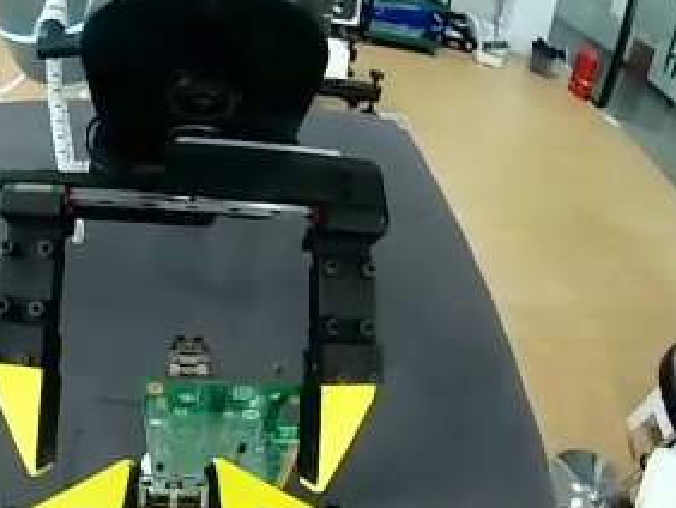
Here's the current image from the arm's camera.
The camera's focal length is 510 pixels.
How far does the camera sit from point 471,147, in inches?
99
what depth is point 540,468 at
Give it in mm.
342
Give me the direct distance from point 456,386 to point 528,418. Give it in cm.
7
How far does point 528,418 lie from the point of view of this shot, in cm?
38
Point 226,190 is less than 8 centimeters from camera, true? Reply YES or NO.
NO
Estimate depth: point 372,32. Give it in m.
3.48
